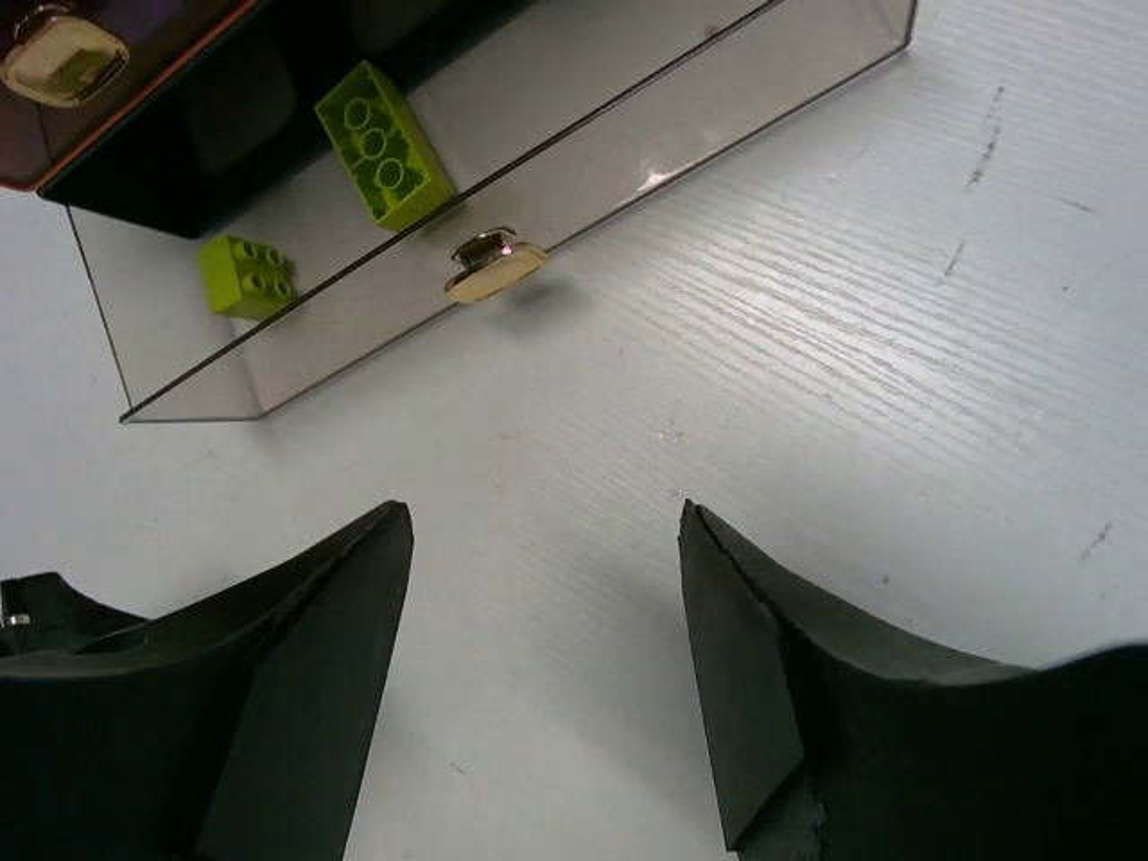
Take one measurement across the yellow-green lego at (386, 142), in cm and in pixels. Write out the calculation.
Real size ≈ 3.6 cm
Edges: (345, 165), (417, 126)
Size in pixels = √((417 − 345)² + (165 − 126)²) = 82 px
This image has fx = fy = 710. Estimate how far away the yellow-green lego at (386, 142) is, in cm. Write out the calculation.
Distance = focal length × real size ÷ size in pixels = 710 × 3.6 ÷ 82 = 31.2 cm
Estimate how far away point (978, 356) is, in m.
0.24
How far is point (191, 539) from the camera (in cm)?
37.3
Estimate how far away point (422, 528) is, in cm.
32.0
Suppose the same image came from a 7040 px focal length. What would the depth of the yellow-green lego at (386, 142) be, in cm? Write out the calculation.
Distance = focal length × real size ÷ size in pixels = 7040 × 3.6 ÷ 82 = 309.1 cm
